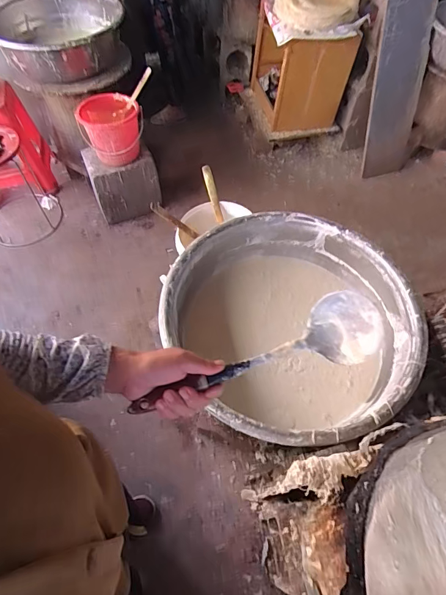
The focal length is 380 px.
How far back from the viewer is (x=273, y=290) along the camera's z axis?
101.0 centimetres

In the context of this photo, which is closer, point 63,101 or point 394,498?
point 394,498

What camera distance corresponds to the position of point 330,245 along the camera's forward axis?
102.9 cm

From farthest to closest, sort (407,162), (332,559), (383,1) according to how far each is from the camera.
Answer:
1. (407,162)
2. (383,1)
3. (332,559)

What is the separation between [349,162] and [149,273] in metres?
1.379

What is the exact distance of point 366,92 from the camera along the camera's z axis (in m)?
2.090

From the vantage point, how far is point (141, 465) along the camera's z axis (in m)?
1.328

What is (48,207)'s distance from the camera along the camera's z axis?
1.887 meters

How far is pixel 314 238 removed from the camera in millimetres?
1037

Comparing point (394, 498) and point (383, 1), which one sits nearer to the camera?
point (394, 498)

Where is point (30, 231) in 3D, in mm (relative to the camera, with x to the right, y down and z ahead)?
(-943, -325, 1856)

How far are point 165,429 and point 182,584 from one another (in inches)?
18.60

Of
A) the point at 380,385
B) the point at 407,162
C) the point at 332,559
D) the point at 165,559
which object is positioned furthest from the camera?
the point at 407,162

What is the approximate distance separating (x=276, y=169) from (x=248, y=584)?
1943 mm

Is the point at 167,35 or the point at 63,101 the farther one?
the point at 167,35

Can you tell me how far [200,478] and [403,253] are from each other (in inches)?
55.61

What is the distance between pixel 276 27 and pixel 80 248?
4.615 ft

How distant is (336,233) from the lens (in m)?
0.995

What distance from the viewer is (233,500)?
1.251m

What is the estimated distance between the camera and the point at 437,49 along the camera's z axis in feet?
6.267

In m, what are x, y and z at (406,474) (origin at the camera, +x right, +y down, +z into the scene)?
(0.249, 0.241, 0.514)

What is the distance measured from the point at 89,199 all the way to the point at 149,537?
1.514 m

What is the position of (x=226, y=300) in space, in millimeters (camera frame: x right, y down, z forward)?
(11, 7, 1032)
